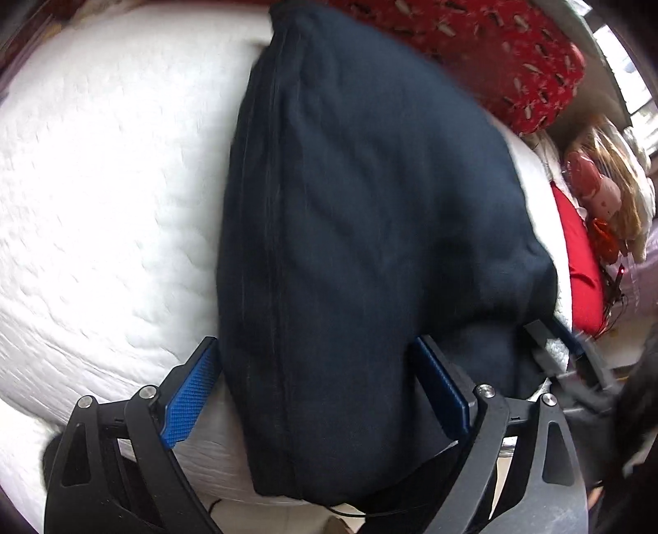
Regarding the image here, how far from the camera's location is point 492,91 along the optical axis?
0.32 m
